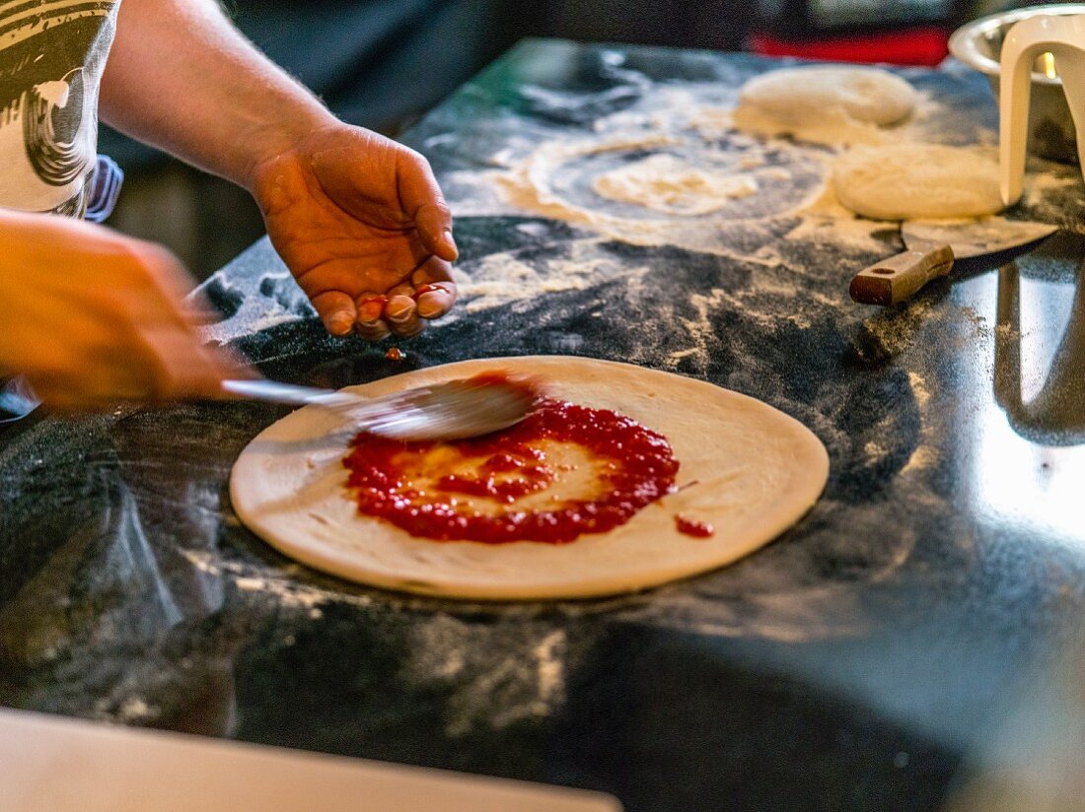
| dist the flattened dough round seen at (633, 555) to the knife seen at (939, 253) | 38.2 cm |
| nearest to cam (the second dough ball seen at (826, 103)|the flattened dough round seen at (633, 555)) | The flattened dough round |
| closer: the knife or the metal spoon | The metal spoon |
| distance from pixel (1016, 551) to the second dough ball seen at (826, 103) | 64.8 cm |
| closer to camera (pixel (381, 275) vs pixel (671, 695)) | Pixel (671, 695) |
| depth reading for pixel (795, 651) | 79.9 cm |
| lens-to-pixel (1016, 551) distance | 85.3 cm |
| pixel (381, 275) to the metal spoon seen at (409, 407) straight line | 17.1 cm |
